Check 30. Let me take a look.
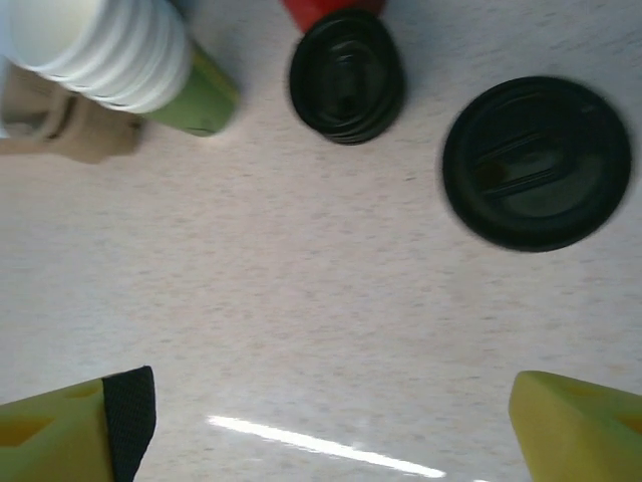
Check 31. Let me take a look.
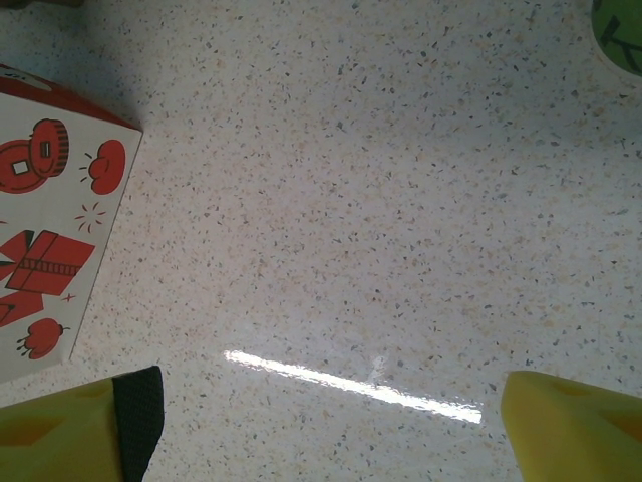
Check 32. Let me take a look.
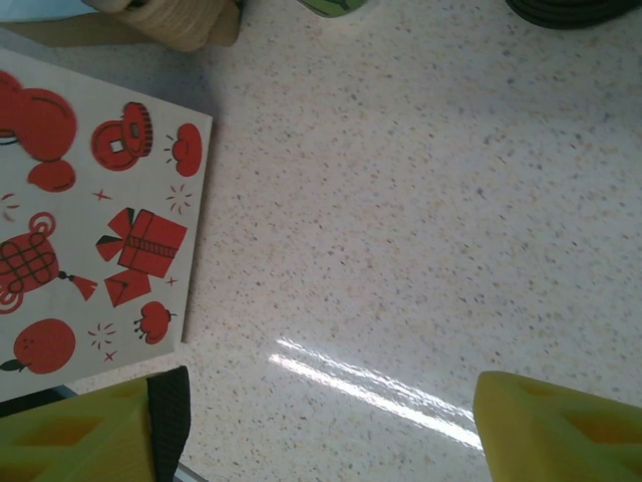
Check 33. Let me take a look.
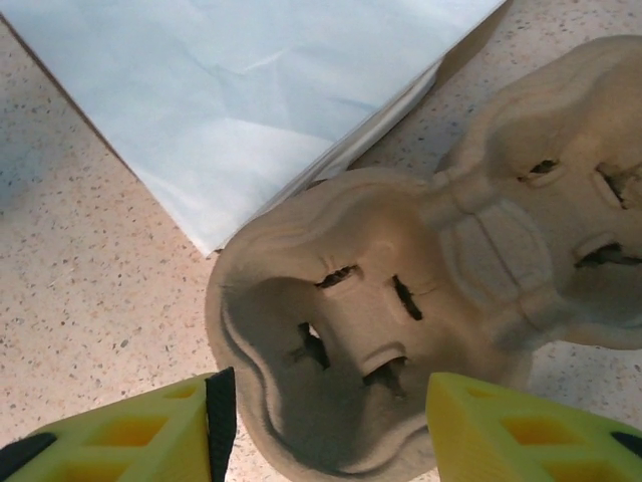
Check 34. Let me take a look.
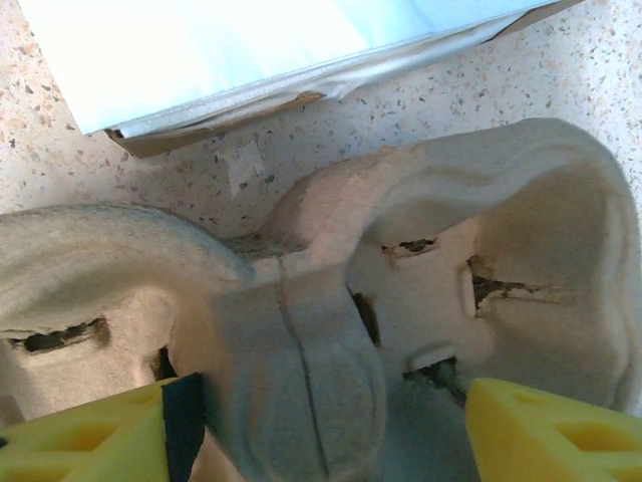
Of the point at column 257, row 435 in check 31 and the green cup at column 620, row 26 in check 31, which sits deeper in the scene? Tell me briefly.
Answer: The point at column 257, row 435 in check 31, I'd say.
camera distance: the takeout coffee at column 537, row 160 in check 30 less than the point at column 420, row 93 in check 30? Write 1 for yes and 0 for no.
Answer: 1
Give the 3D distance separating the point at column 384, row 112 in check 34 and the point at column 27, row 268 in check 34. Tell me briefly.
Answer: Close to 15.5cm.
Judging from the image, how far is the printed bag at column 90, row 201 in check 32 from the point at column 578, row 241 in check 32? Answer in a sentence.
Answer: It comes to 30.8cm.
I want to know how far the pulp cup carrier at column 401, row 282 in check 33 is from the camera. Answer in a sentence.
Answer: The pulp cup carrier at column 401, row 282 in check 33 sits about 17.7cm away.
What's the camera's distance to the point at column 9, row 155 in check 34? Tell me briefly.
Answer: Roughly 13.8cm.
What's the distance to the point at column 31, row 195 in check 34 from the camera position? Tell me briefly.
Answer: Depth: 14.2cm.
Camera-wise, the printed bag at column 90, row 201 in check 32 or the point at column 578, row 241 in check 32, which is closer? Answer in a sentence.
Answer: The point at column 578, row 241 in check 32 sits closer.
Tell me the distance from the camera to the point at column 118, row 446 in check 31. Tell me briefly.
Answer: 7.7cm or so.
